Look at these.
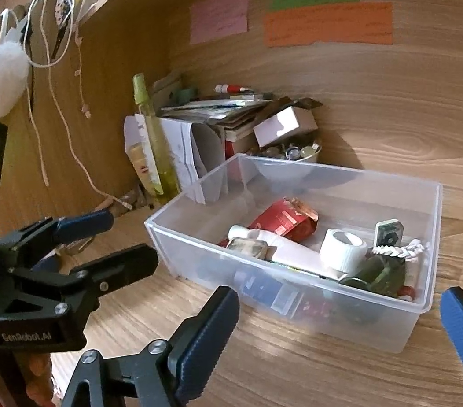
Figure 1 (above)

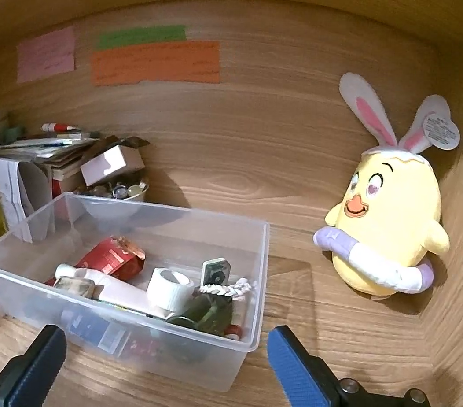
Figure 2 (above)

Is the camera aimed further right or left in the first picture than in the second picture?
Left.
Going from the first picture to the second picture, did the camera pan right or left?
Right.
